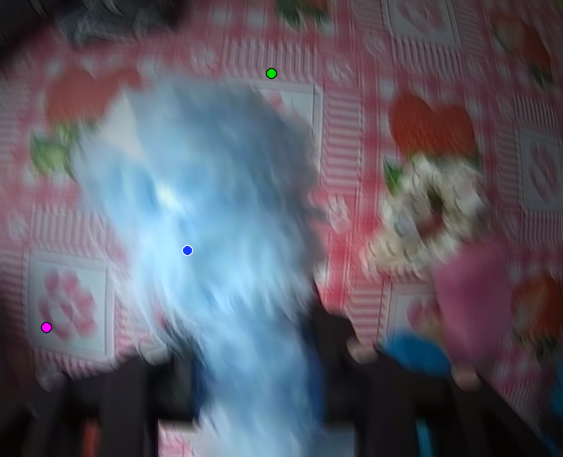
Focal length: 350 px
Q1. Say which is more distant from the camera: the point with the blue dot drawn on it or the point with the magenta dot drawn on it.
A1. point with the magenta dot drawn on it

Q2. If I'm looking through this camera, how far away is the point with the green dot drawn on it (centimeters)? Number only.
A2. 21

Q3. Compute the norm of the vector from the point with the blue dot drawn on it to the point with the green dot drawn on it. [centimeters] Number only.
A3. 17

